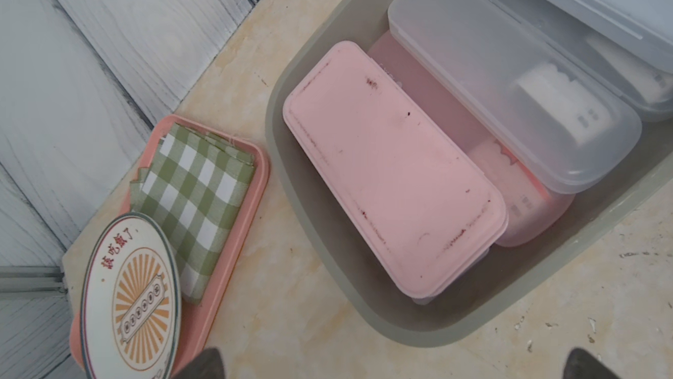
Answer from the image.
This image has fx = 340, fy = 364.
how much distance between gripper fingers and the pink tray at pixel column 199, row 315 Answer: 330 mm
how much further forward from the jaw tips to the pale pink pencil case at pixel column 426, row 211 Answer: 129 mm
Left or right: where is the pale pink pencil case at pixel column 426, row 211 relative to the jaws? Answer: right
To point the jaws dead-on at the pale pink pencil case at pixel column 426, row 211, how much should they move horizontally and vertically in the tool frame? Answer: right by 31 mm, down by 45 mm
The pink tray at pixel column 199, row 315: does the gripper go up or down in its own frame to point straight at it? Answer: down
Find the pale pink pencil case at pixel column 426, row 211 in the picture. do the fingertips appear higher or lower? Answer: lower
